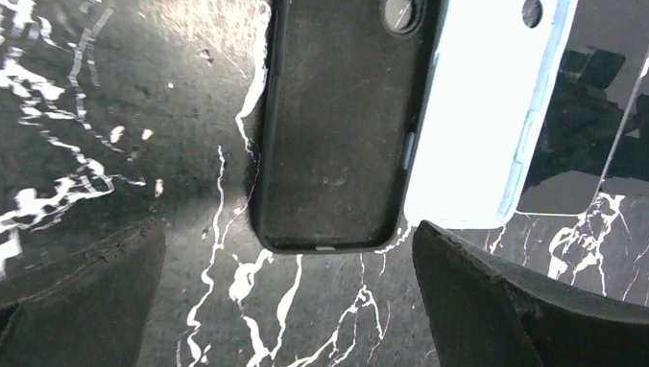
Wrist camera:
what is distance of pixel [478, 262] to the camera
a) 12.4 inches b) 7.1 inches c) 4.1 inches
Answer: c) 4.1 inches
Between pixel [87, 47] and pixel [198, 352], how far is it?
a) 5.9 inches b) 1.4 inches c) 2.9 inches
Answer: a) 5.9 inches
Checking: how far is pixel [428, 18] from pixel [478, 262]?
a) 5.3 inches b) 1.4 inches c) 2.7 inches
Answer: a) 5.3 inches
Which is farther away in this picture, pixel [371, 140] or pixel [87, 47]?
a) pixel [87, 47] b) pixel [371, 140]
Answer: b) pixel [371, 140]
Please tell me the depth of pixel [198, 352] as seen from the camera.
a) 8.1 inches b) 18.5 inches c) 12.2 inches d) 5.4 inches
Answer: a) 8.1 inches
